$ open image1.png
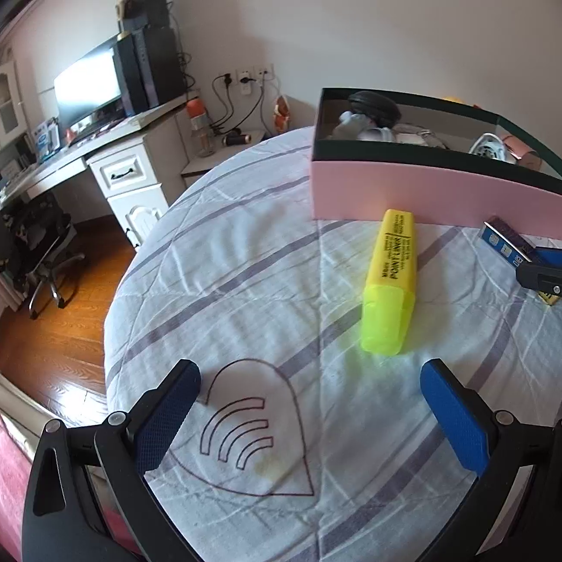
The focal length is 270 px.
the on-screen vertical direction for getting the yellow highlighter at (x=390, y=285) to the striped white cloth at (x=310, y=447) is down
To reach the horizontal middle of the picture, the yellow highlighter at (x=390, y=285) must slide left.
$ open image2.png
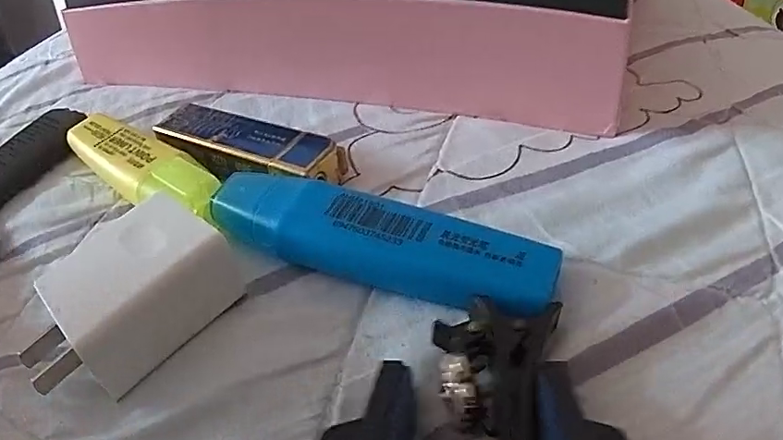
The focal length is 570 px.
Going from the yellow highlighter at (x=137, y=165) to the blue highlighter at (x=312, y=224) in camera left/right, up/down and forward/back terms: 7.2 centimeters to the right, 2.1 centimeters down and 2.5 centimeters back.
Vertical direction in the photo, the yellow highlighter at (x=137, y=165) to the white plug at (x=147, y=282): down.
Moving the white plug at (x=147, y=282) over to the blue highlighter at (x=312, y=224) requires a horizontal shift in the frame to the right.
